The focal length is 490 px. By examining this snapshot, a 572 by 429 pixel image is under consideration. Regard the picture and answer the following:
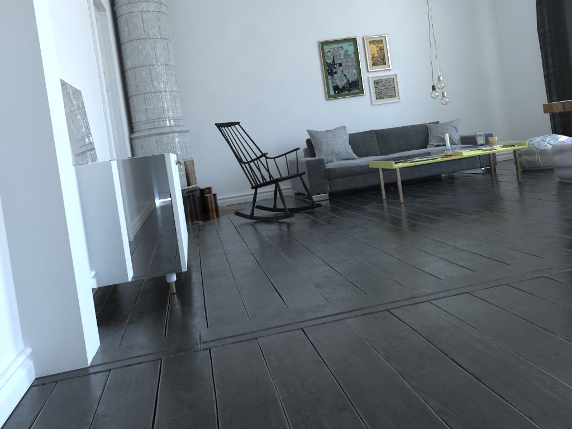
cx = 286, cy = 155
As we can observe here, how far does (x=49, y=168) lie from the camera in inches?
68.2

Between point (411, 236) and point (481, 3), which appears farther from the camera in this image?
point (481, 3)

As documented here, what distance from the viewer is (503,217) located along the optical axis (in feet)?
10.9

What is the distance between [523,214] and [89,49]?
3461mm

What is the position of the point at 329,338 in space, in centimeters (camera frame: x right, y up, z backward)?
(15, -64, -171)

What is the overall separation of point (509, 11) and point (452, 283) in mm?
6033

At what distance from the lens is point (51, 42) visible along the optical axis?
1.90 meters

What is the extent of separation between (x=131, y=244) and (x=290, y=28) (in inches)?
190

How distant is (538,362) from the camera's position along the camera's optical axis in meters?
1.36

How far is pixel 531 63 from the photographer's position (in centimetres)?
668

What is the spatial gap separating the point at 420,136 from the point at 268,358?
5375 millimetres

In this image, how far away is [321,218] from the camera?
436 cm

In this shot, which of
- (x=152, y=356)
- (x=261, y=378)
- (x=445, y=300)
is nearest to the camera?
(x=261, y=378)

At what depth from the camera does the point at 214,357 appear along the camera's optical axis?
1688 mm

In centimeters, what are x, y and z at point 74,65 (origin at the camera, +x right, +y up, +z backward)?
(-140, 60, -325)

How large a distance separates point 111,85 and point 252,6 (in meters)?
2.33

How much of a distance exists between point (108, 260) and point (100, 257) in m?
0.04

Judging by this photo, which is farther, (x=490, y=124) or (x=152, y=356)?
(x=490, y=124)

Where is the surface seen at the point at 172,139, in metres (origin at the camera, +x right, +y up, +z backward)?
(-1.33, 0.19, -5.75)

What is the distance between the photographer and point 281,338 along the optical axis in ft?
5.83

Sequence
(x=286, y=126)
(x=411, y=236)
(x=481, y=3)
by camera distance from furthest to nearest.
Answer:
(x=481, y=3), (x=286, y=126), (x=411, y=236)

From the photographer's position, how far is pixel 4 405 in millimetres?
1447

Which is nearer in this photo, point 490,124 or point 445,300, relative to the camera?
point 445,300
